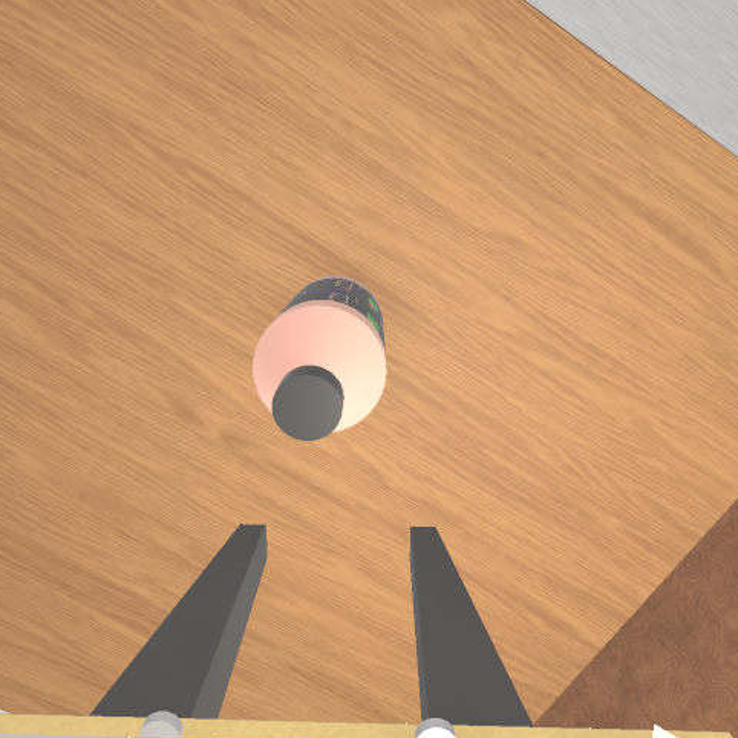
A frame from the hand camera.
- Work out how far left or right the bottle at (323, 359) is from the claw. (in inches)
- left 0.6 in
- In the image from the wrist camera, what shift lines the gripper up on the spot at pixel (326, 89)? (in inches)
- left 1.1 in, then up 6.0 in
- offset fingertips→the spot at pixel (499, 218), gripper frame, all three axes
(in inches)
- right 3.6 in, then up 2.7 in, then forward 10.2 in
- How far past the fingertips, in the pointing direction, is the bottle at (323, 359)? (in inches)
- 4.6 in
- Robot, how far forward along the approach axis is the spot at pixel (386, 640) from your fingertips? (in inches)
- 10.1 in
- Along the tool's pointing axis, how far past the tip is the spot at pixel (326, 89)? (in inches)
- 10.2 in
